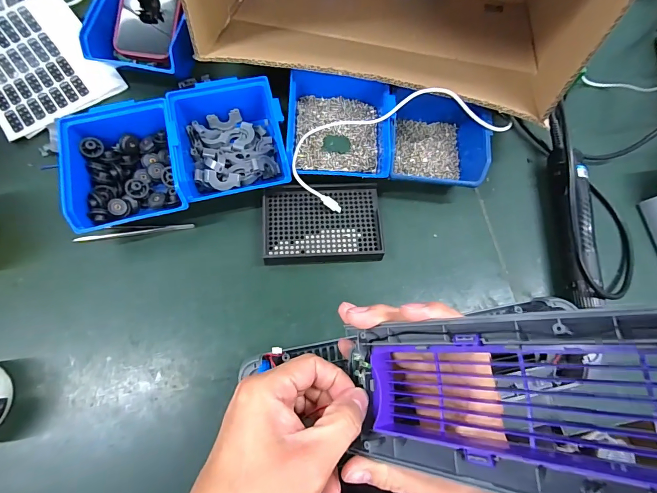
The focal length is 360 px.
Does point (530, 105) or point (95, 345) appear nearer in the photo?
point (95, 345)

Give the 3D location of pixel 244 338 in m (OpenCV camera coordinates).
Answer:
(-0.091, 0.099, 0.380)

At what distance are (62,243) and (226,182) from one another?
20.6 cm

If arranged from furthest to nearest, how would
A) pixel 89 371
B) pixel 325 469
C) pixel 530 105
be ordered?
pixel 530 105
pixel 89 371
pixel 325 469

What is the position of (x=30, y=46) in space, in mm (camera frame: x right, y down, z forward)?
(-410, -275, 490)

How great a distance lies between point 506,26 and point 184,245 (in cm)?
53.7

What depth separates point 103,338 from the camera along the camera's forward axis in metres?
0.373

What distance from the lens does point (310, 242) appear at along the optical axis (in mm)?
405

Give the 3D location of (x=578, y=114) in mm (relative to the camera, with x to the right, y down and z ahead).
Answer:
(361, -191, 528)

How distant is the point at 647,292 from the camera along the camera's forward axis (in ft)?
1.459

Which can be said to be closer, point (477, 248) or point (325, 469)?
point (325, 469)

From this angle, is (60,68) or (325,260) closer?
(325,260)

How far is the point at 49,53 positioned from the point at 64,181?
264mm

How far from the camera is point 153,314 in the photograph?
0.383m

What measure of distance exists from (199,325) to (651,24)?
79.7 centimetres

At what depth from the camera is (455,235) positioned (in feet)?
1.428

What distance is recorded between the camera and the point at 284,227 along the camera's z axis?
41.0 cm

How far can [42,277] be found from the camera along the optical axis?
0.395 meters

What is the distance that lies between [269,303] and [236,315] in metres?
0.037

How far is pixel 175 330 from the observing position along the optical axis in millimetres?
379

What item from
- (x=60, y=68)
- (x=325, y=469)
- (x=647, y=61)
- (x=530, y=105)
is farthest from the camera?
(x=647, y=61)

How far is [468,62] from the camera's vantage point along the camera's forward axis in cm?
47.8

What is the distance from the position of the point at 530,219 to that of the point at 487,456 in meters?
0.351
